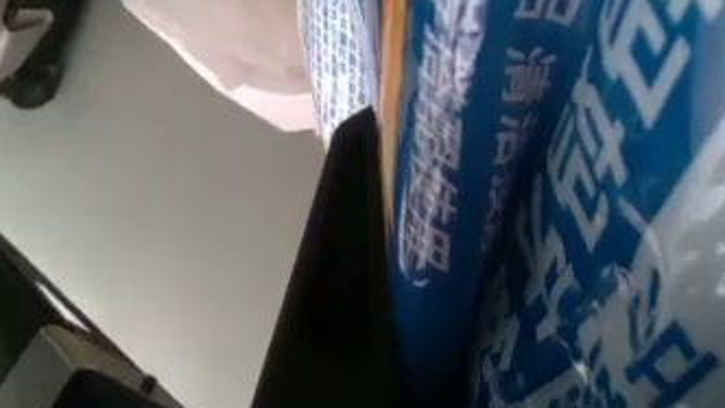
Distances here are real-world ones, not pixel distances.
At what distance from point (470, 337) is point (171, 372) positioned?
5.223ft

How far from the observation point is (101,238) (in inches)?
68.22

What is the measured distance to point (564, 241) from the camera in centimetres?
6.4

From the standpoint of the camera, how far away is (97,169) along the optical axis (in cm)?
176.8

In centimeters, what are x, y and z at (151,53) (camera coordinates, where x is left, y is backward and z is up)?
(50.1, -169.0, 36.2)

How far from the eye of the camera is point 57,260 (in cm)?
182.8

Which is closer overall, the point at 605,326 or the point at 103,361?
the point at 605,326

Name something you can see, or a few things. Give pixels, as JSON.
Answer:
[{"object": "pouch", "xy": [634, 116]}]

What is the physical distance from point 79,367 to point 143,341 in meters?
1.238

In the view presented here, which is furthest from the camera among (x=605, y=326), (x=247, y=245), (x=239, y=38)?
(x=247, y=245)

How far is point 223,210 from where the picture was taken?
1523mm

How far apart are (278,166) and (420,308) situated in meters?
1.391

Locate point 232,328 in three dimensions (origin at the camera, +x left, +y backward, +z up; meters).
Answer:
(0.265, -1.480, -0.255)

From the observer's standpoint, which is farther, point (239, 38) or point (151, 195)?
point (151, 195)

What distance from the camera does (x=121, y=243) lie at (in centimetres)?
169.6

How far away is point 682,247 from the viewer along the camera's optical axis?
53mm

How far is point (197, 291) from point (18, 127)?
2.832 feet

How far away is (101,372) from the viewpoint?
0.451 meters
